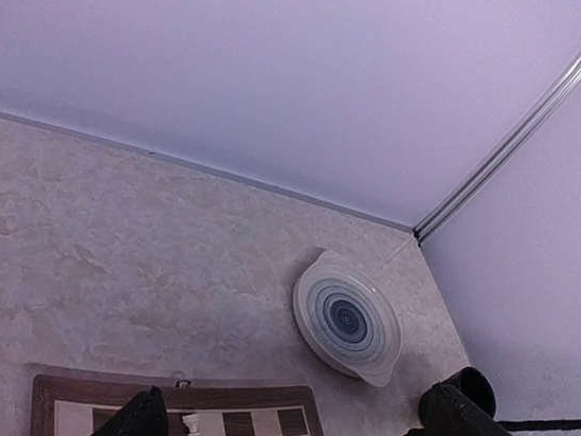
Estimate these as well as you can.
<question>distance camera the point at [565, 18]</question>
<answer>50.9 centimeters from the camera.</answer>
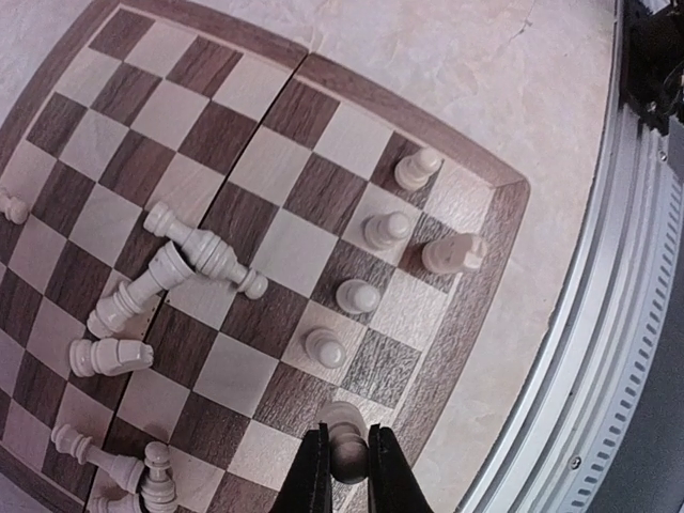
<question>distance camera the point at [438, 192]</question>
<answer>18.3 centimeters from the camera.</answer>
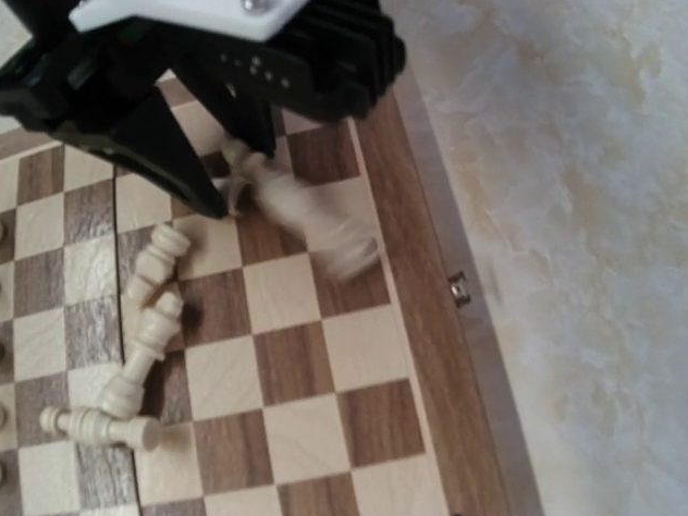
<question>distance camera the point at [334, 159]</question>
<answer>25.4 centimeters from the camera.</answer>
